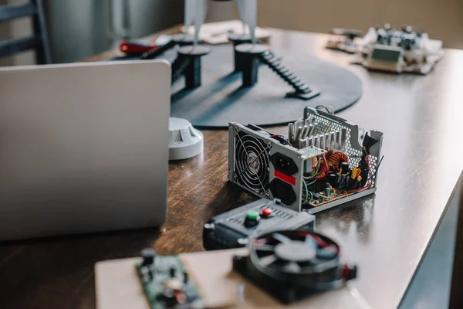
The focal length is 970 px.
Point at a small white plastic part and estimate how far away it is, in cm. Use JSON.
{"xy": [184, 140], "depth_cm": 139.4}
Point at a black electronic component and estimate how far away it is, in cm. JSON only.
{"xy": [293, 264], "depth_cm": 97.1}
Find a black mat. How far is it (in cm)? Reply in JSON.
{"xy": [258, 96], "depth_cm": 168.8}
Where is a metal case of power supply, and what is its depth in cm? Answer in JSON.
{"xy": [290, 161], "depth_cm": 117.6}
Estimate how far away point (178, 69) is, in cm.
170.7
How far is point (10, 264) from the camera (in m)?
1.105
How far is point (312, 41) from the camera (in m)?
2.109
